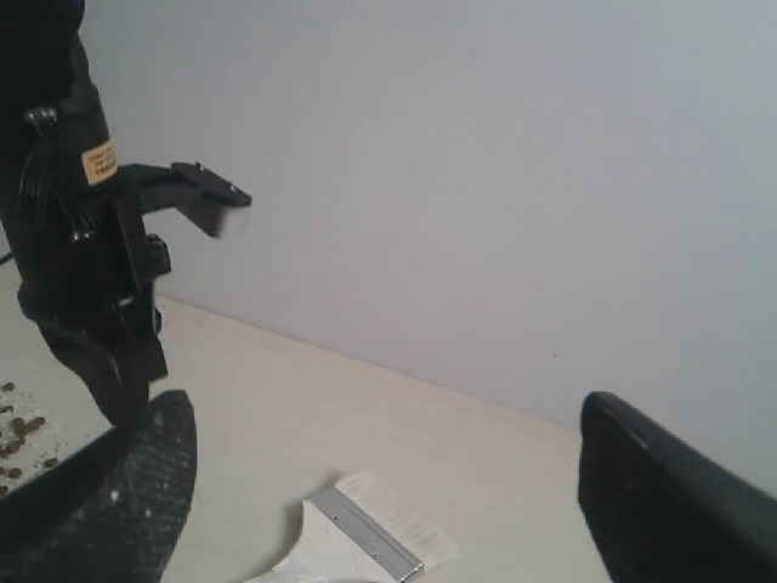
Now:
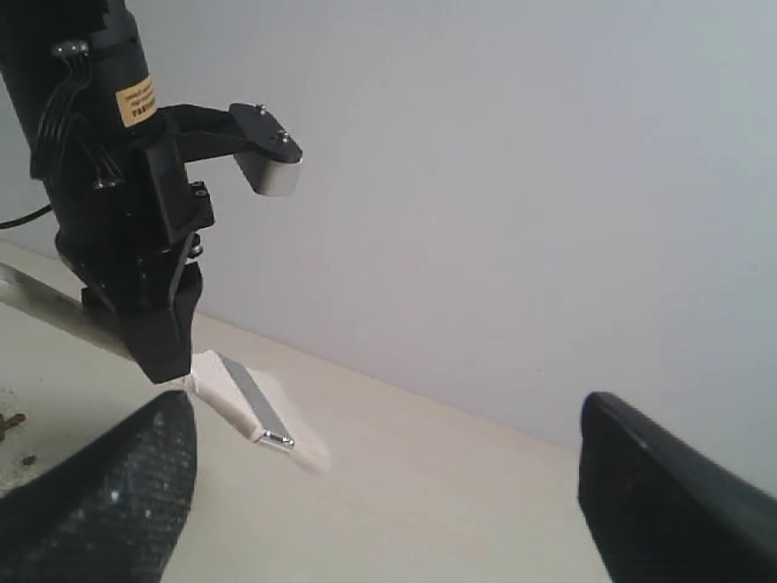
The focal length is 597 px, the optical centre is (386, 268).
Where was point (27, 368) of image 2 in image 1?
[44, 373]
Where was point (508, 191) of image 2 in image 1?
[513, 177]
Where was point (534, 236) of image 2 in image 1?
[542, 221]
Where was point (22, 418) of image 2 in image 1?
[42, 421]
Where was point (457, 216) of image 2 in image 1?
[463, 205]
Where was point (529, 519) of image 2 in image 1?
[548, 504]
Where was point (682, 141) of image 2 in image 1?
[689, 119]
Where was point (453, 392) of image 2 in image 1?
[467, 381]
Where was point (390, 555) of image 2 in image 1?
[409, 544]
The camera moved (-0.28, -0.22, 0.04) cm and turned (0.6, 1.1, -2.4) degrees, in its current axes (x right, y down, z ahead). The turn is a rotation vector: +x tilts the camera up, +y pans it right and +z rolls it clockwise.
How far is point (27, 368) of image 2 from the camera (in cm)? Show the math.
Same point in image 1: (44, 373)
Lens distortion: small
Corrected for the turn = (44, 373) rotated by (-0.6, -1.1, 2.4) degrees = (24, 366)
Parallax in x = 24 - 27 = -3 px, too small to triangulate
Depth by eye ≈ 53.8 cm
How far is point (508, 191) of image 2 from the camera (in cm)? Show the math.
Same point in image 1: (513, 177)
Lens distortion: small
Corrected for the turn = (513, 177) rotated by (-0.6, -1.1, 2.4) degrees = (504, 189)
Parallax in x = 504 - 508 = -4 px, too small to triangulate
Depth by eye ≈ 63.7 cm
